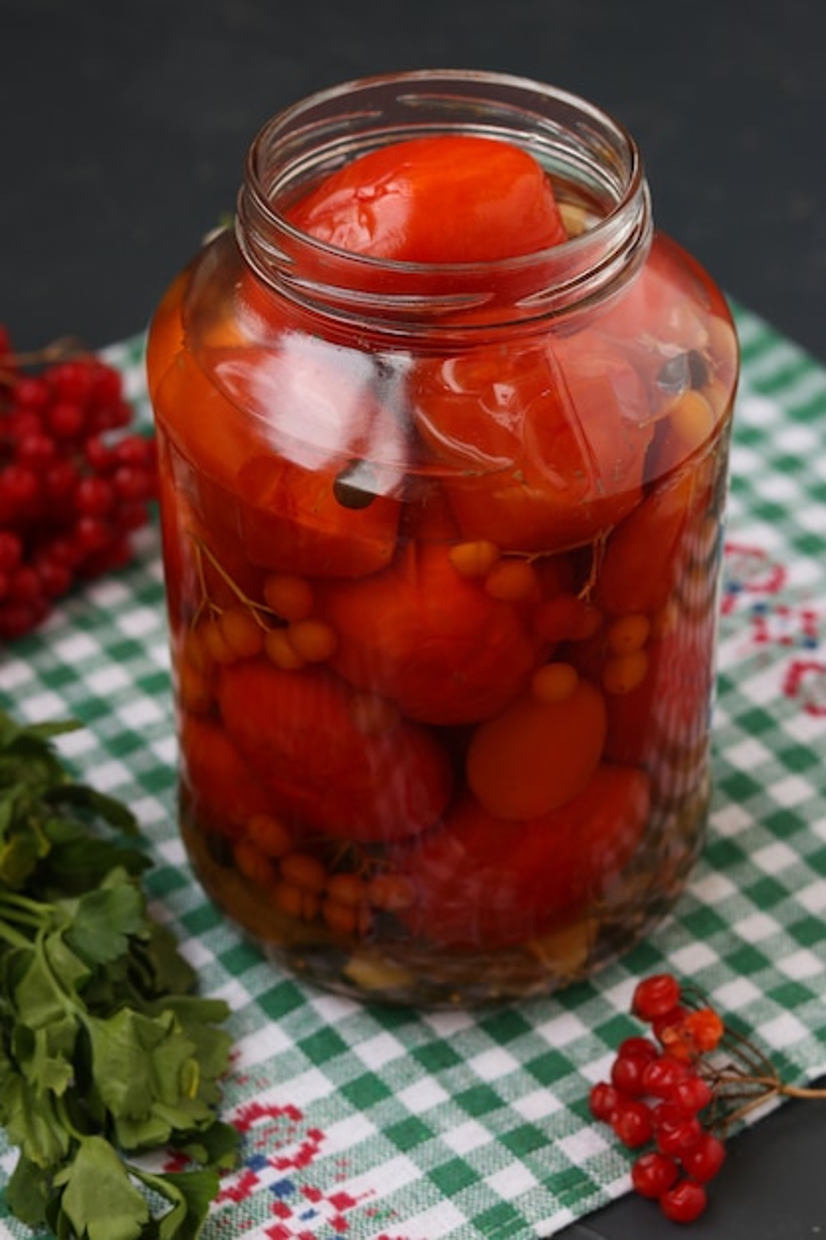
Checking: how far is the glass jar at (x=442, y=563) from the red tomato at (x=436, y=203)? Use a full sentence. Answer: From the glass jar at (x=442, y=563) to the red tomato at (x=436, y=203) it is 2.8 inches.
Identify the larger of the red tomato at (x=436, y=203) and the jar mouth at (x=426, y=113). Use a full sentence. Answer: Size-wise, of the red tomato at (x=436, y=203) and the jar mouth at (x=426, y=113), the bigger one is the jar mouth.
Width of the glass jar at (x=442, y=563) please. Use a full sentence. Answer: The width across the glass jar at (x=442, y=563) works out to 4.4 inches.
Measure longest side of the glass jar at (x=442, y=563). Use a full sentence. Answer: The overall length of the glass jar at (x=442, y=563) works out to 7.4 inches.
